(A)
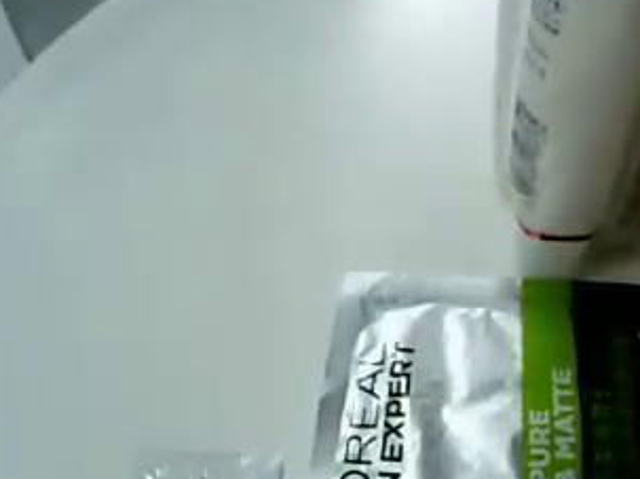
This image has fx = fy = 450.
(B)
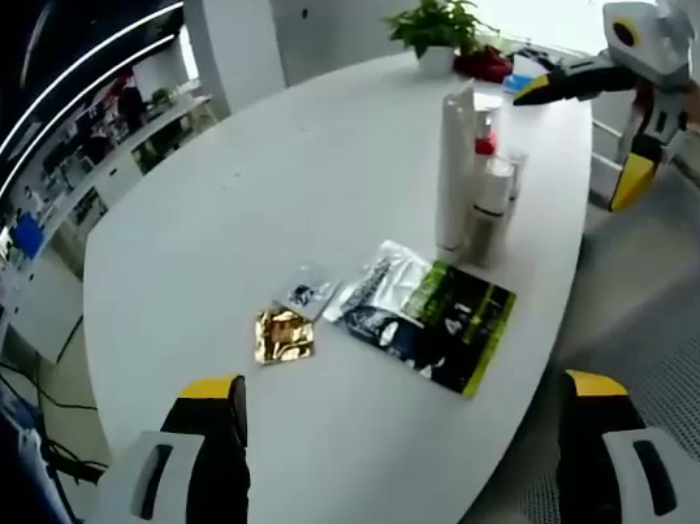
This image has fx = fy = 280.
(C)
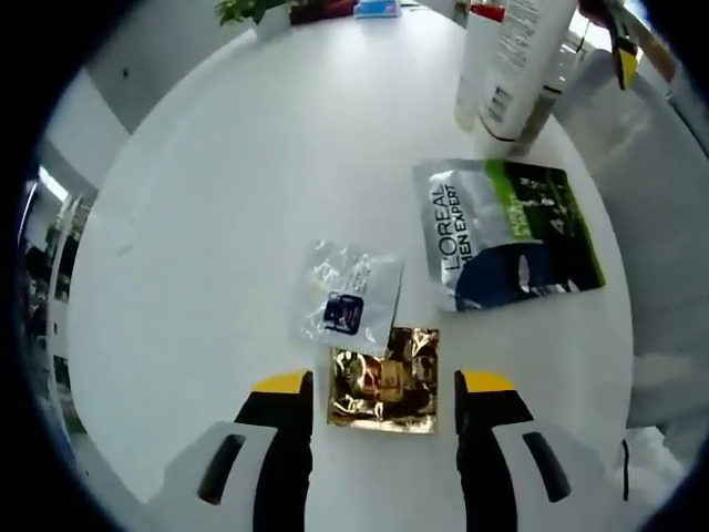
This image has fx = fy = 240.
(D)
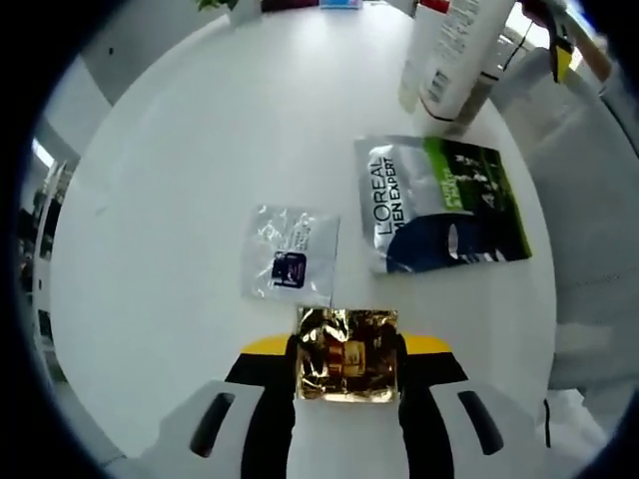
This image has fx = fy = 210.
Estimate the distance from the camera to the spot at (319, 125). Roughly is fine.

around 170 mm

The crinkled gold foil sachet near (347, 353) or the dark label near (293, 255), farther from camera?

the dark label

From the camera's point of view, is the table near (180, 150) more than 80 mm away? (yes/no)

yes

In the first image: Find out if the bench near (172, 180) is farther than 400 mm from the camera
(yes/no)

no

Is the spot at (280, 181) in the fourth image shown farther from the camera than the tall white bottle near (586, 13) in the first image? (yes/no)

yes

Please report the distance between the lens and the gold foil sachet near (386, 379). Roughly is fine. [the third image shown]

around 127 mm

